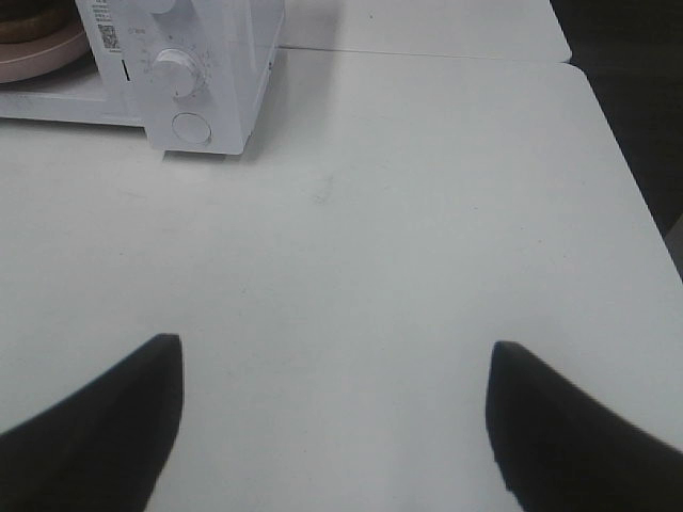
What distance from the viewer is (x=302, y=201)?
0.505 m

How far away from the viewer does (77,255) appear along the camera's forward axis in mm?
453

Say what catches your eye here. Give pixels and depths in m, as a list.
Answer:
- plate [42,60]: 0.524 m

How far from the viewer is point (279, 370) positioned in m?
0.384

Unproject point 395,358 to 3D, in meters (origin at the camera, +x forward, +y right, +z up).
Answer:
(0.392, 0.039, -0.090)

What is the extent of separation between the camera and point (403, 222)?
1.601 ft

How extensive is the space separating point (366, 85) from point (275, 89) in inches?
4.24

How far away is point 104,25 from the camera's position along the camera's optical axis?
0.438 metres

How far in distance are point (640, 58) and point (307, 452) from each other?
2.365 meters

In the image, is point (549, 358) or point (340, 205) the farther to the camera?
point (340, 205)

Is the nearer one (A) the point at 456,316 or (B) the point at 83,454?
(B) the point at 83,454

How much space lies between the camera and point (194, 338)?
401mm

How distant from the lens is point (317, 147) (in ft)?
1.833

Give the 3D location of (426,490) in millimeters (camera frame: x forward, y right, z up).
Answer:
(331, 52, -157)

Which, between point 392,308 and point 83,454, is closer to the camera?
point 83,454

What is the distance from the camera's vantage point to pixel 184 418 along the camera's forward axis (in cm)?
36.0

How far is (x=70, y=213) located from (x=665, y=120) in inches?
79.24

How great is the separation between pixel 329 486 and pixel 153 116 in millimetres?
358
